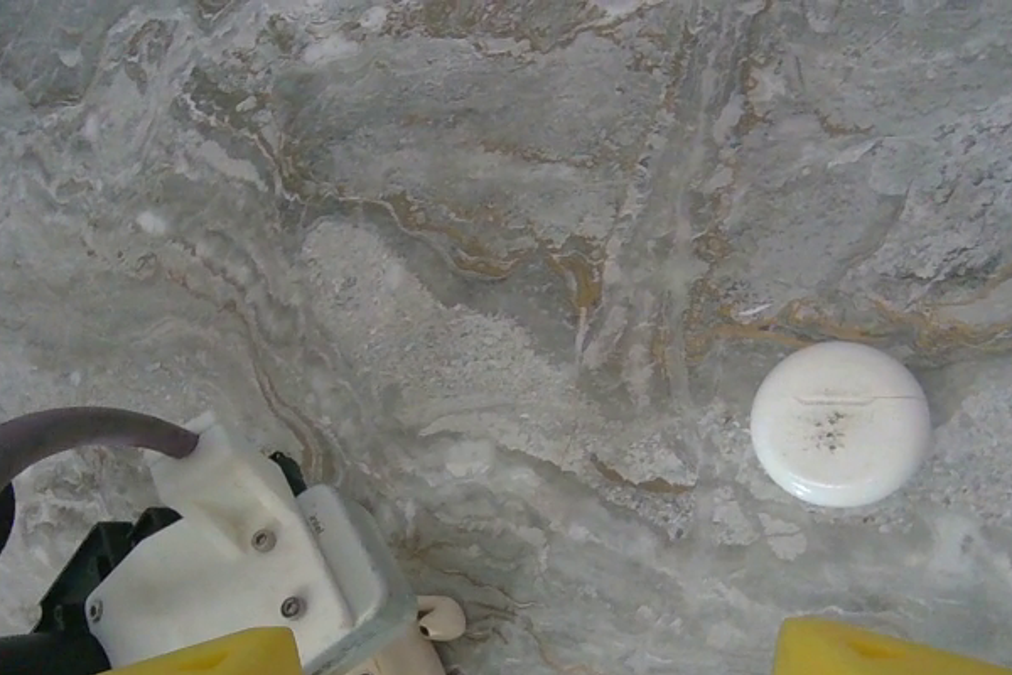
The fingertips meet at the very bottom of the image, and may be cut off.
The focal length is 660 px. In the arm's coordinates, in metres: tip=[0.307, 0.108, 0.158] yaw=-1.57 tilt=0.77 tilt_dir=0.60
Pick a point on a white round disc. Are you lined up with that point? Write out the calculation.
White round disc: at (840, 424)
Going straight down, the gripper lands at: (745, 573)
Error right in the picture ≈ 0.035 m
Error up in the picture ≈ 0.044 m
Picture right, in the arm's axes = (cos(yaw), sin(yaw)) = (cos(-1.57), sin(-1.57)) = (0.001, -1.000)
Picture up, in the arm's axes = (-sin(yaw), cos(yaw)) = (1.000, 0.001)
Move = error right × picture right + error up × picture up = 0.035 × (0.001, -1.000) + 0.044 × (1.000, 0.001) = (0.044, -0.035) m
Goal = tip + move = (0.307, 0.108) + (0.044, -0.035) = (0.351, 0.073) m
Distance to move = √(0.044² + (-0.035)²) = 0.056 m
Lined up (within 0.02 m)? 0.056 ≥ 0.02, so no
